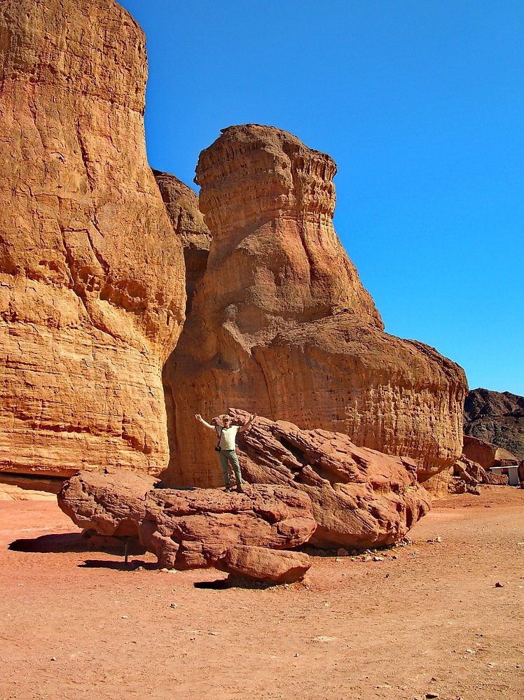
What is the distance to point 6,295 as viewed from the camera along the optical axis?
33.8 ft

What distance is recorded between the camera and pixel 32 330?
1039 cm

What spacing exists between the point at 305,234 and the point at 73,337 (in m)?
12.9

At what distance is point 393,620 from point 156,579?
2434 millimetres

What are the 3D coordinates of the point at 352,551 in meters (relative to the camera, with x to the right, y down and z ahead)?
(1.26, 2.79, 9.40)

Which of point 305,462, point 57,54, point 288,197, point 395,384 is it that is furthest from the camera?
point 288,197

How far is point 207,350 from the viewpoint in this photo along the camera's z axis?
74.2 ft

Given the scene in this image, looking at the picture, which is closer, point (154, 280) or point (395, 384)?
point (154, 280)

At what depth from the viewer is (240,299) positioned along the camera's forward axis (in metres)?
22.1

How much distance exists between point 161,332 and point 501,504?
1280 centimetres

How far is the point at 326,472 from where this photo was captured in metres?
9.82

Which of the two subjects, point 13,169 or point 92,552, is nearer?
point 92,552

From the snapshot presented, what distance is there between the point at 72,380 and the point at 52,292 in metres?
1.46

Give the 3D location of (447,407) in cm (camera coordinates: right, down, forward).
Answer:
(557, 174, 2038)

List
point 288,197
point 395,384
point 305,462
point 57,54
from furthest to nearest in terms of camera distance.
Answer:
point 288,197 > point 395,384 > point 57,54 > point 305,462

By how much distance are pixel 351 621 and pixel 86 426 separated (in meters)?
6.17

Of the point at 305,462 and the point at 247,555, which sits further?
the point at 305,462

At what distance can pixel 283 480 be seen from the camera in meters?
9.30

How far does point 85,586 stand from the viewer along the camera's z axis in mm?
6441

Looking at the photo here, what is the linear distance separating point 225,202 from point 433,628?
19.5 metres

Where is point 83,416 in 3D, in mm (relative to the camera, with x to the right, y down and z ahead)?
(-2811, 1040, 10641)

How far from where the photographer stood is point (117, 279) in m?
11.7

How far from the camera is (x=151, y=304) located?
1229 centimetres
